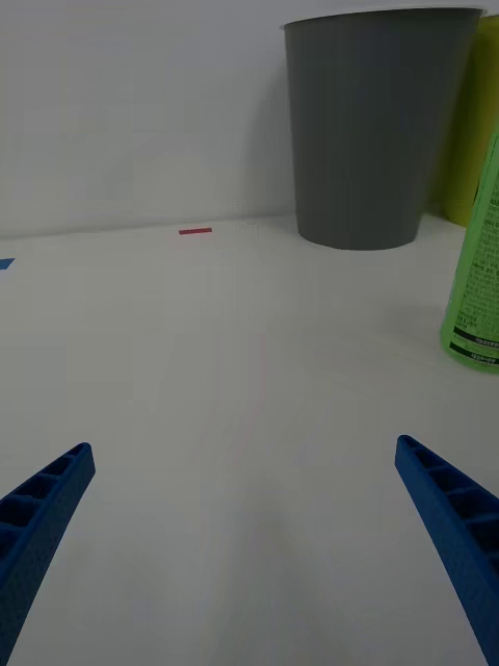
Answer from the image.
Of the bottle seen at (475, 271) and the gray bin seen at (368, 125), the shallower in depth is the bottle.
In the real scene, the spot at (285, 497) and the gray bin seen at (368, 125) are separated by 375mm, point to point.
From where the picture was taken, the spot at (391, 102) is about 394mm away.
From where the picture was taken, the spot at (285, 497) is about 194mm away.
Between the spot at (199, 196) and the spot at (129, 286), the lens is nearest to the spot at (129, 286).
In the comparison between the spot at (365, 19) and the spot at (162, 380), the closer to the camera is the spot at (162, 380).
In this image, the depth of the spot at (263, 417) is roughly 246mm.
